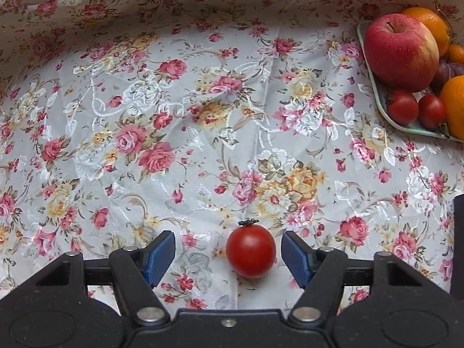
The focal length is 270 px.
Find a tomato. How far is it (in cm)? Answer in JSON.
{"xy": [250, 252], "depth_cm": 15.9}
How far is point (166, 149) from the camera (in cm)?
20.4
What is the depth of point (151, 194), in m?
0.20
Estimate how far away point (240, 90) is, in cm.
21.9
